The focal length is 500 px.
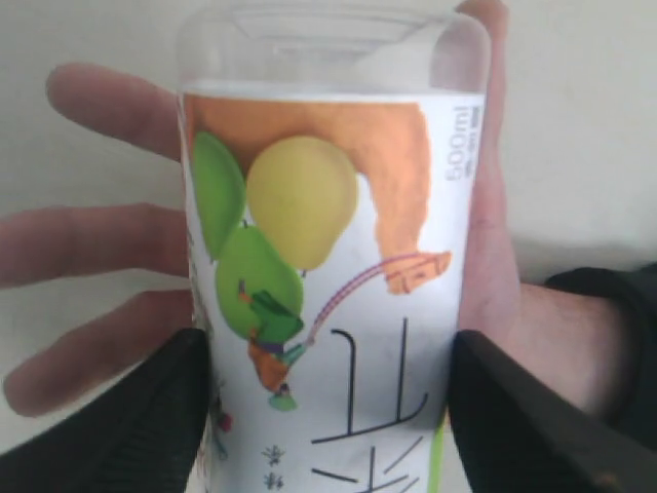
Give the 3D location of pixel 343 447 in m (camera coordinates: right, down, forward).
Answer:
(0.003, 0.044, 0.102)

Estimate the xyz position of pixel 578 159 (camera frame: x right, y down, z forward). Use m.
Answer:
(0.121, -0.032, 0.246)

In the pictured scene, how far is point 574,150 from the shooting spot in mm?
245

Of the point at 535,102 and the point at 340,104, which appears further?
the point at 535,102

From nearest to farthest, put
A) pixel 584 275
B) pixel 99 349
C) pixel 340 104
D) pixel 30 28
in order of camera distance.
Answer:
pixel 340 104 → pixel 99 349 → pixel 30 28 → pixel 584 275

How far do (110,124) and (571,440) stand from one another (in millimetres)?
120

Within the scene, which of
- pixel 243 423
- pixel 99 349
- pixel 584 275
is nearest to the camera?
pixel 243 423

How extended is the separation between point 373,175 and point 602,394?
0.169 m

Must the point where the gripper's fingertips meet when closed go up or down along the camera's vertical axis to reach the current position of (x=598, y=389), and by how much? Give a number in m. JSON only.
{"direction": "down", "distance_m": 0.032}

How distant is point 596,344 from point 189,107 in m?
0.183

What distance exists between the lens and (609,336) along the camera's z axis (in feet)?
0.660

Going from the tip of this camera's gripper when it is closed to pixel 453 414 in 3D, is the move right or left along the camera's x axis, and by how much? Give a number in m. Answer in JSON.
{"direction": "right", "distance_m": 0.029}

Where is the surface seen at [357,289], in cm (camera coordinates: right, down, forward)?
(0.6, 1.1, 9.2)

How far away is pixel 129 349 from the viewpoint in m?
0.137

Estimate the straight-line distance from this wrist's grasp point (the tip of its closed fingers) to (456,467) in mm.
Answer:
179

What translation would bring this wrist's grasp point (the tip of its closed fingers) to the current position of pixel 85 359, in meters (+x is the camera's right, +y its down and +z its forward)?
(-0.061, 0.002, 0.011)

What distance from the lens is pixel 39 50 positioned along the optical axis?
0.177m

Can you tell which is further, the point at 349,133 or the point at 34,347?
the point at 34,347

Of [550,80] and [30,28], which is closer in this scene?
[30,28]

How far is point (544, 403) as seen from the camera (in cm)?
8.5

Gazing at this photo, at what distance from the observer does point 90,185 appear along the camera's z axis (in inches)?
7.46

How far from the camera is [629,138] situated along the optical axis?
0.252 m

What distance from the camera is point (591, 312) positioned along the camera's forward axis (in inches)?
8.07

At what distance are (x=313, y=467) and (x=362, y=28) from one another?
0.084 m

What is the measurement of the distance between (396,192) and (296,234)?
19 millimetres

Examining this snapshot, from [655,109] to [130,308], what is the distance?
25.8 cm

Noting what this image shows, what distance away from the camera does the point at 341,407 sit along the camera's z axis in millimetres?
99
